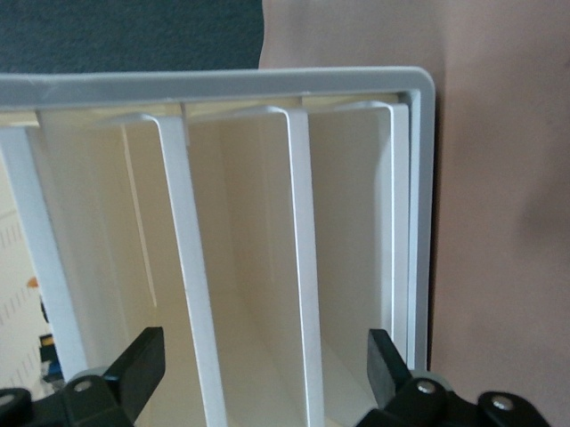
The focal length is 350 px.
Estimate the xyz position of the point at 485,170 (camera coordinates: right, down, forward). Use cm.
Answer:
(10.8, -2.6, 18.7)

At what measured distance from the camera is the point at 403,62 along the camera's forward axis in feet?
0.790

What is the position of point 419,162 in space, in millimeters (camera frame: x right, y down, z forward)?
(83, -35, 216)

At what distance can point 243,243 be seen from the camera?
1.559 feet

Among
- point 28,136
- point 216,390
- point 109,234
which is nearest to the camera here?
point 28,136

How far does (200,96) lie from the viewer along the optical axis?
0.547ft

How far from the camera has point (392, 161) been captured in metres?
0.219

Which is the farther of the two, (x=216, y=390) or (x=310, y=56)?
(x=310, y=56)

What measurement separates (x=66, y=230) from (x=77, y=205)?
3.0cm

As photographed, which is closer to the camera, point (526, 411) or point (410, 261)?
point (526, 411)

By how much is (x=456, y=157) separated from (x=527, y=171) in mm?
46

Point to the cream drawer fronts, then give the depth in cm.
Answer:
(294, 267), 21.8 cm

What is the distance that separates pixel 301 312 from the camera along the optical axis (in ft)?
0.713

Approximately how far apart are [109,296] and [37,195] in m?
0.113

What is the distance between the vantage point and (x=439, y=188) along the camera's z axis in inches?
8.76

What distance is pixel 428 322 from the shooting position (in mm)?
250

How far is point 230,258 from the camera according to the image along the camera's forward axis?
1.808 feet

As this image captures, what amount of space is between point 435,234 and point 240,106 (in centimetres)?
15.1
